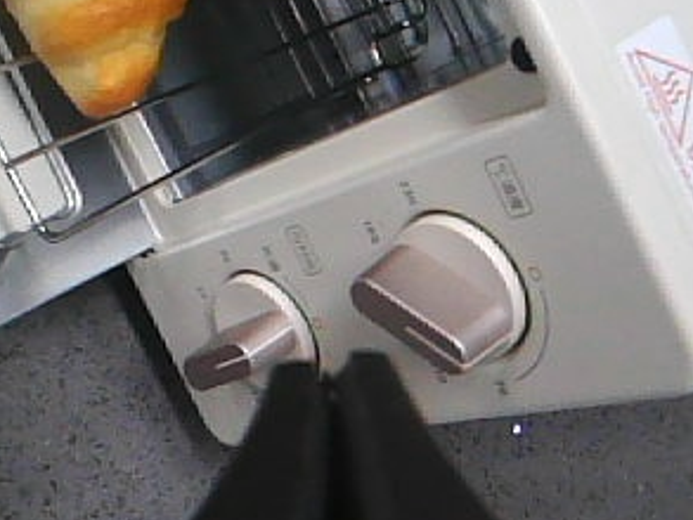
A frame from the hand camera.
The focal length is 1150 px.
Query: What's the distance to the spot at [114, 69] from the camera position? Report lengths in mm.
Result: 284 mm
Query: ok so the spot at [164, 308] and the spot at [306, 459], which one is further away from the camera in this shot
Result: the spot at [164, 308]
Query: What is the direct line distance between the spot at [346, 457] and the spot at [164, 308]? Report lengths in mm.
Result: 260 mm
Query: Estimate the true distance between the spot at [119, 60] and the spot at [561, 438]. Report lengths in mm.
Result: 296 mm
Query: At what distance from the camera does the spot at [561, 438] appear? Report lengths in mm.
Result: 507 mm
Query: Calculate the distance from the spot at [43, 289] to the spot at [306, 459]. Report lengths in mm.
Result: 242 mm
Query: Please tell me the depth of the spot at [346, 457] as seen from the camera. Report lengths in mm.
Result: 94 mm
